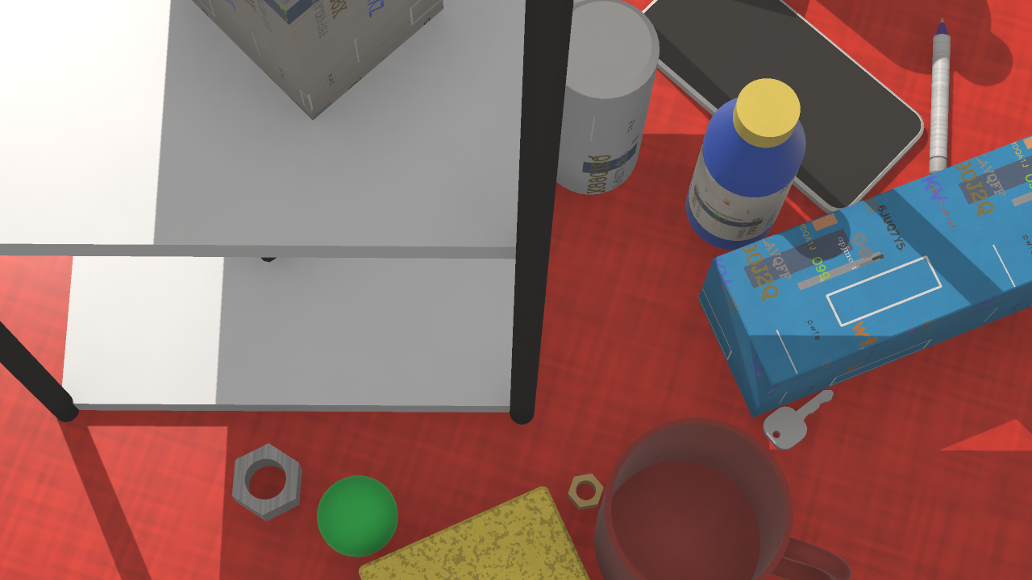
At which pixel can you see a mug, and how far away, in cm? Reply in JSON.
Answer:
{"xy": [703, 511], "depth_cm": 88.1}

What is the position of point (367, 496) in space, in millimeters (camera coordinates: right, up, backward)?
(-73, -101, -846)

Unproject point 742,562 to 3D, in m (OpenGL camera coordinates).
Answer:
(0.114, -0.138, -0.873)

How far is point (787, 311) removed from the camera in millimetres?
847

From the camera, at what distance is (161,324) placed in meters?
0.90

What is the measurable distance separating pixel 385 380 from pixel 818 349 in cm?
22.1

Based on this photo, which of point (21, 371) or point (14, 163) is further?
point (21, 371)

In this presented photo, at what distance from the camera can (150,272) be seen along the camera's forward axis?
90.6 cm

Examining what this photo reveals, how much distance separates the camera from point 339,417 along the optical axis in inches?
35.33

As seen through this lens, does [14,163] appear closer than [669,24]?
Yes

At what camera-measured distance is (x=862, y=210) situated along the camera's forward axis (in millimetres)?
864

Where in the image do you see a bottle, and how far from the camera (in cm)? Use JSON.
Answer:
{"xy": [746, 165], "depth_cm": 83.1}

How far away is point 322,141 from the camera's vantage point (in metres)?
0.66

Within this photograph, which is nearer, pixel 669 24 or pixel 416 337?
pixel 416 337

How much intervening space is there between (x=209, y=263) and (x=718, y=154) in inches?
10.77

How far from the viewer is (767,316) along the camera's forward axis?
2.775ft

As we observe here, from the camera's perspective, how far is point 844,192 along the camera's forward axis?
0.93 metres

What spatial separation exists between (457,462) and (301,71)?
0.32 metres

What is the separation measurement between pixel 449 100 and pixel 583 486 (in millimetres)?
287
